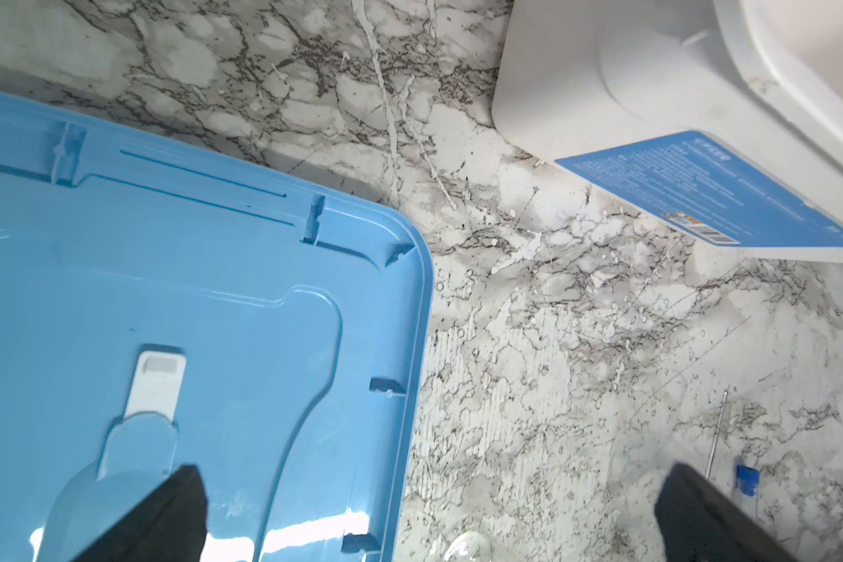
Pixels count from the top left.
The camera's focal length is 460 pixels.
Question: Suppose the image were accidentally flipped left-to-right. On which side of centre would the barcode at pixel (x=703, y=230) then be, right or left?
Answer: Left.

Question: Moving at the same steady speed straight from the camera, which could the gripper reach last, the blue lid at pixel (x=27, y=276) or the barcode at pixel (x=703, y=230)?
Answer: The barcode.

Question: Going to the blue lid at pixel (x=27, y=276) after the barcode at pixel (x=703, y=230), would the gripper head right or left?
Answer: Left.

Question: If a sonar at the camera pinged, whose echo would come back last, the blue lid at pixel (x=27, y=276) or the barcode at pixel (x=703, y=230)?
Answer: The barcode.

